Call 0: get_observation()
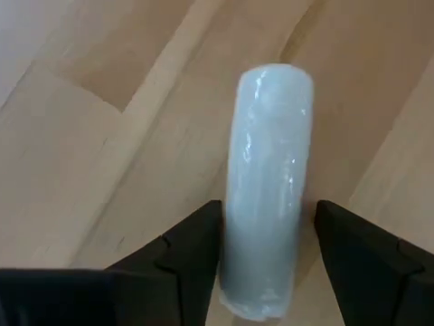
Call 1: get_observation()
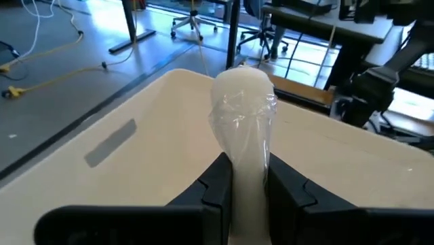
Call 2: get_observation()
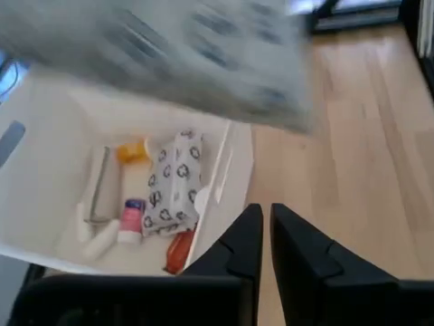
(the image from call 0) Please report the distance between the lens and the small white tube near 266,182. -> 9.2cm.
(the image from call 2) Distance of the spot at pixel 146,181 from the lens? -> 56.5cm.
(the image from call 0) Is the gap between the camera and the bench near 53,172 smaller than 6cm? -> No.
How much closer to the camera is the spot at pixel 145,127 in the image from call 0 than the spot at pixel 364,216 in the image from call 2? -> 33.2cm.
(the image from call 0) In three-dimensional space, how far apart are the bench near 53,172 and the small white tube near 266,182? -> 8.2cm.
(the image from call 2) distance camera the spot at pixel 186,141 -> 50.7cm.
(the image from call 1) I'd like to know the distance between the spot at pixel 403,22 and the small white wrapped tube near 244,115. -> 40.9cm.
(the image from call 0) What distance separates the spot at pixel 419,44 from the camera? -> 10.3cm.
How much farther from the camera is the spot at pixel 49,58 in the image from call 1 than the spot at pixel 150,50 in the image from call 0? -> 219.7cm.
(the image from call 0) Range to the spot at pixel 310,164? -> 10.3cm.
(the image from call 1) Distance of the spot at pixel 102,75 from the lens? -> 217.0cm.
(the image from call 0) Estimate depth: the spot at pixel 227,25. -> 11.4cm.
